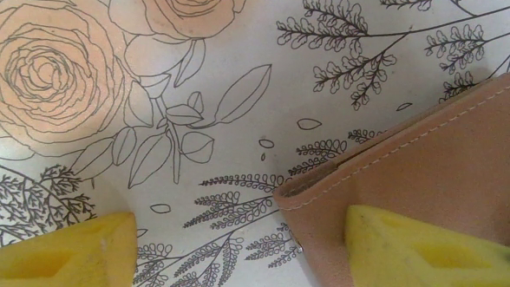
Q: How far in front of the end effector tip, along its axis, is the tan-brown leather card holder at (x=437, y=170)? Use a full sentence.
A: For the fingertips to be even with the tan-brown leather card holder at (x=437, y=170), the arm must advance 0.6 cm.
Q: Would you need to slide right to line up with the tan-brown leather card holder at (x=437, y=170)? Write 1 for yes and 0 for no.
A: 1
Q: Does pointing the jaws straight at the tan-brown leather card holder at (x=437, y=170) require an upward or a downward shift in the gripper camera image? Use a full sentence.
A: In the camera picture, the jaws need to travel toward the tan-brown leather card holder at (x=437, y=170) by going up.
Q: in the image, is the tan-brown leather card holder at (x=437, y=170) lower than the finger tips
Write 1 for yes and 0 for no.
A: 0.
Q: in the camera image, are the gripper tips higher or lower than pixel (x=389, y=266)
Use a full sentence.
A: The gripper tips are higher in the camera image.
